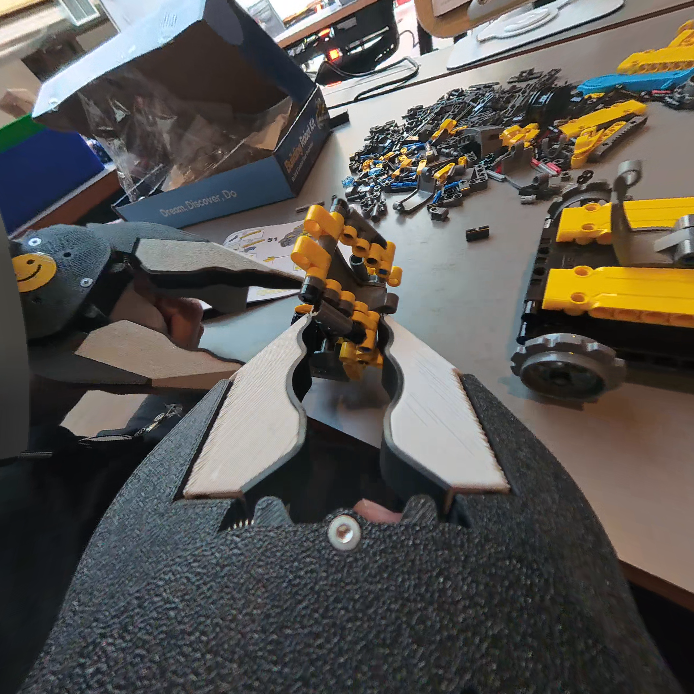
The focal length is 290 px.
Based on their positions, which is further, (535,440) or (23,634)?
(23,634)

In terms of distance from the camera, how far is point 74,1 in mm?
4249

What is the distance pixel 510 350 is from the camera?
164mm

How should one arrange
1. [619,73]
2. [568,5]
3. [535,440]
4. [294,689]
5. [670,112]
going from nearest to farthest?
[294,689] < [535,440] < [670,112] < [619,73] < [568,5]

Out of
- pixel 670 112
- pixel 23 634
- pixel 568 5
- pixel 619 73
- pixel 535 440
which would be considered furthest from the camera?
pixel 568 5

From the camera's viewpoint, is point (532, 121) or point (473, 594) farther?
point (532, 121)

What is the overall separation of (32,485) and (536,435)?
288 millimetres

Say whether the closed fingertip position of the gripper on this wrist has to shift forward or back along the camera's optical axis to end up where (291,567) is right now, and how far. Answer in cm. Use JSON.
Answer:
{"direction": "back", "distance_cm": 10.6}

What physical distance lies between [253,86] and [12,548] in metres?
0.50

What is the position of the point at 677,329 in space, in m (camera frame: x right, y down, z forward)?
(0.131, -0.007, 0.116)

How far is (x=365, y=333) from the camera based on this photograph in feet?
0.39

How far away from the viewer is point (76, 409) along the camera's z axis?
10.63 inches

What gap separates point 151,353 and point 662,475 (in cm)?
22.9

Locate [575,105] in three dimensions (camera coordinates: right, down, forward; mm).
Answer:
(215, -227, 274)

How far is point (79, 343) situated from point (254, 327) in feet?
0.41

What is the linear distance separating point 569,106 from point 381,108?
320mm

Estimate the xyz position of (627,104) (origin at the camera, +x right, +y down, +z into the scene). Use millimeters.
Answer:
(237, -205, 246)

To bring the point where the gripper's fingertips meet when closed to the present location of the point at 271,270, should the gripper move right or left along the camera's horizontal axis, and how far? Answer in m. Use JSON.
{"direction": "left", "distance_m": 0.046}

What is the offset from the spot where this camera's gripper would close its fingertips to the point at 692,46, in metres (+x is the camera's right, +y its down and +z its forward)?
(0.289, -0.238, 0.091)

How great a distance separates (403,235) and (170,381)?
0.22 meters

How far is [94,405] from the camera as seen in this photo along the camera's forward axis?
274mm

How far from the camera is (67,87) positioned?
0.36 metres

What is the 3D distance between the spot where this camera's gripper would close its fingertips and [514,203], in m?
0.19

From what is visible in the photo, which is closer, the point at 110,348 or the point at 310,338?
the point at 310,338

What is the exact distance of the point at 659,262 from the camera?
11.8cm

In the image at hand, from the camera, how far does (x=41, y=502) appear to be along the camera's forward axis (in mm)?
171

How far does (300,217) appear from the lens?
35.6 centimetres
